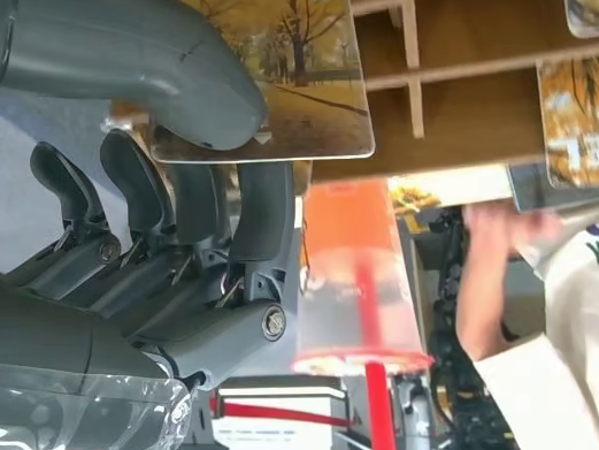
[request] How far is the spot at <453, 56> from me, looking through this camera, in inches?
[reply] 5.3 in.
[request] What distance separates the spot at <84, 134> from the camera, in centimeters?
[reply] 160.9 cm.
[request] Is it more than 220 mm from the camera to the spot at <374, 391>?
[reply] Yep.
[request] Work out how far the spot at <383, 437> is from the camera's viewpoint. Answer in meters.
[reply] 0.298 m.
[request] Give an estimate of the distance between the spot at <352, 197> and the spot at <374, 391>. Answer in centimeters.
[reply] 12.5 cm.
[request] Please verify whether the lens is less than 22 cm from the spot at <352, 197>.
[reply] Nope.
